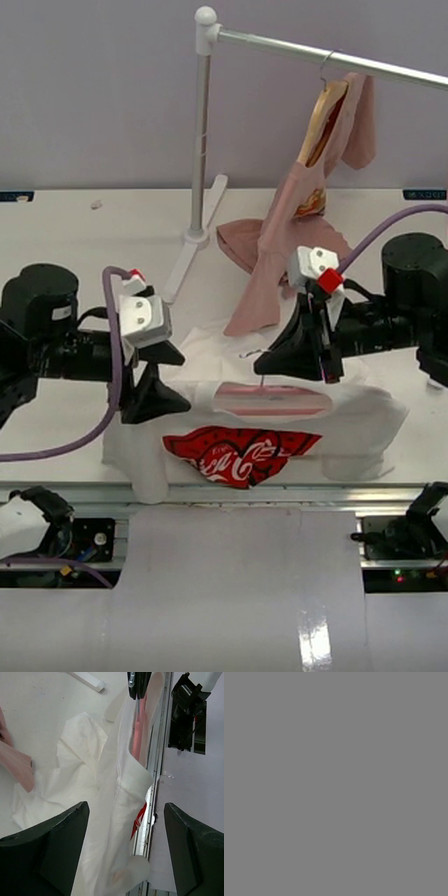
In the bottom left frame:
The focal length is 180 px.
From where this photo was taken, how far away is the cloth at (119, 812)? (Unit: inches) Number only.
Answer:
6.6
